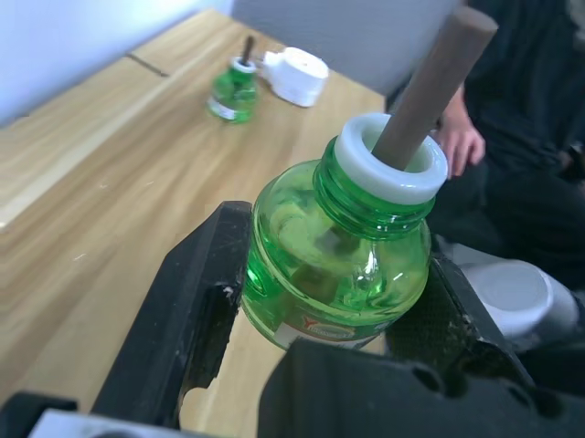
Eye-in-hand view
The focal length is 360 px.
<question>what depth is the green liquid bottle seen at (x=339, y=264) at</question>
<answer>0.069 metres</answer>
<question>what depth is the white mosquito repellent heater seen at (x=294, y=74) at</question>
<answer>0.402 metres</answer>
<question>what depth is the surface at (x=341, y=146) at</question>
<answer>0.063 metres</answer>
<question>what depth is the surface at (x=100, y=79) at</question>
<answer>0.333 metres</answer>
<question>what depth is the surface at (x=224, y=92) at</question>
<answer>0.338 metres</answer>
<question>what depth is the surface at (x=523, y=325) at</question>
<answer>0.331 metres</answer>
